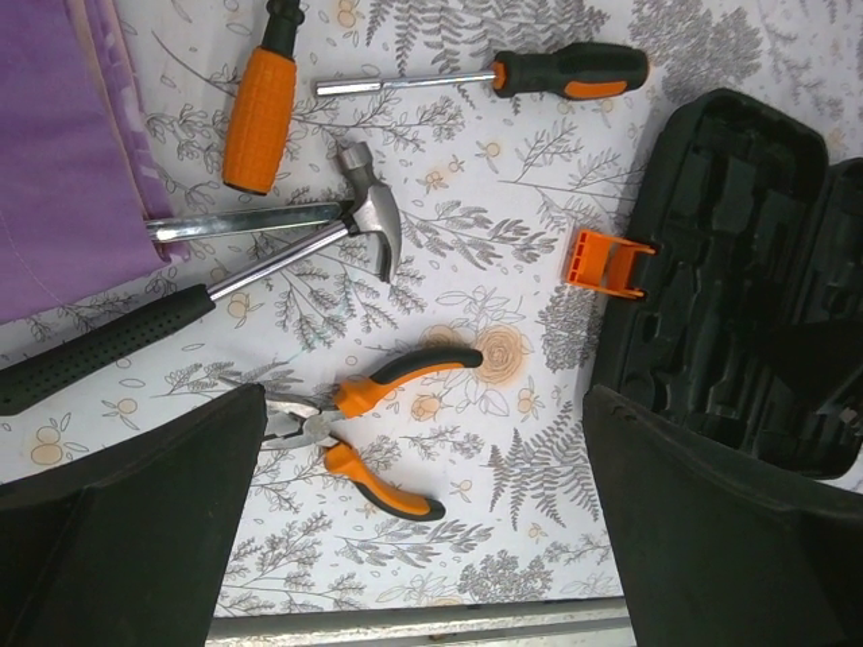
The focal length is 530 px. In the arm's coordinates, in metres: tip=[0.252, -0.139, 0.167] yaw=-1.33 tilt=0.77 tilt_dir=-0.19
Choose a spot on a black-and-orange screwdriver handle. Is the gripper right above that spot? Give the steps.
Black-and-orange screwdriver handle: at (585, 70)
Spot straight below the gripper: (319, 314)
Error right in the picture ≈ 0.147 m
Error up in the picture ≈ 0.135 m
Picture right, in the arm's axes = (cos(yaw), sin(yaw)) = (cos(-1.33), sin(-1.33)) = (0.238, -0.971)
Picture up, in the arm's axes = (-sin(yaw), cos(yaw)) = (0.971, 0.238)
Move = error right × picture right + error up × picture up = 0.147 × (0.238, -0.971) + 0.135 × (0.971, 0.238) = (0.166, -0.111) m
Target = tip + move = (0.252, -0.139) + (0.166, -0.111) = (0.418, -0.250) m
Distance to move = √(0.166² + (-0.111)²) = 0.200 m
Lined up (within 0.02 m)? 0.200 ≥ 0.02, so no
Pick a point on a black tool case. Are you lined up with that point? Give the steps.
Black tool case: at (747, 216)
Spot straight below the gripper: (319, 314)
Error right in the picture ≈ 0.297 m
Error up in the picture ≈ 0.058 m
Picture right, in the arm's axes = (cos(yaw), sin(yaw)) = (cos(-1.33), sin(-1.33)) = (0.238, -0.971)
Picture up, in the arm's axes = (-sin(yaw), cos(yaw)) = (0.971, 0.238)
Move = error right × picture right + error up × picture up = 0.297 × (0.238, -0.971) + 0.058 × (0.971, 0.238) = (0.127, -0.275) m
Target = tip + move = (0.252, -0.139) + (0.127, -0.275) = (0.379, -0.414) m
Distance to move = √(0.127² + (-0.275)²) = 0.303 m
Lined up (within 0.02 m)? 0.303 ≥ 0.02, so no
